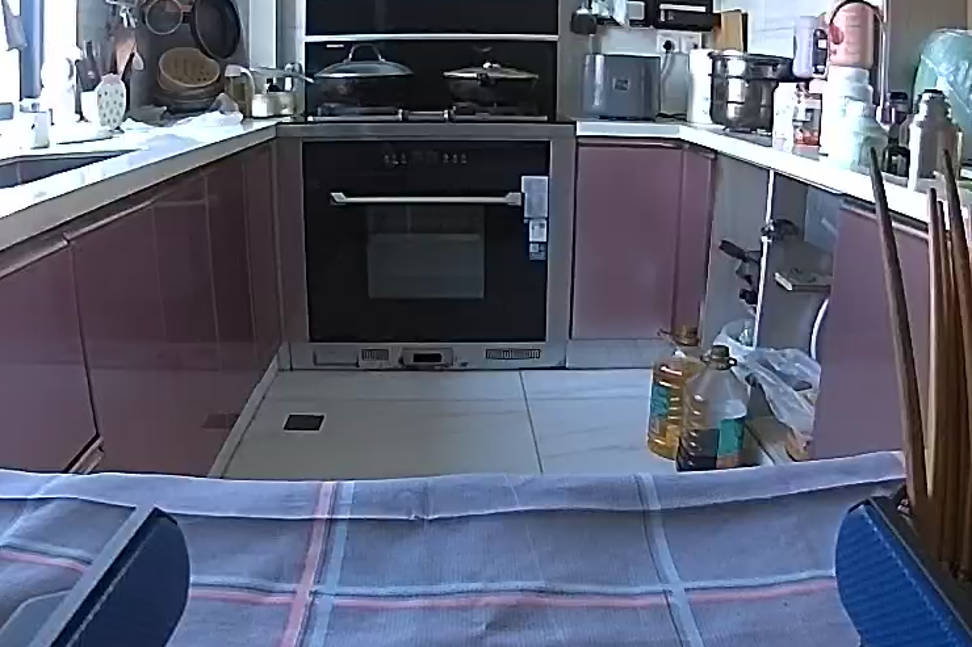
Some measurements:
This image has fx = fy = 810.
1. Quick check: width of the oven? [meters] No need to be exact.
About 0.8 m
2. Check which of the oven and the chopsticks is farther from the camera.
The oven
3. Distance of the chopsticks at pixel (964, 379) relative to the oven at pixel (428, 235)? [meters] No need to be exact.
About 2.3 m
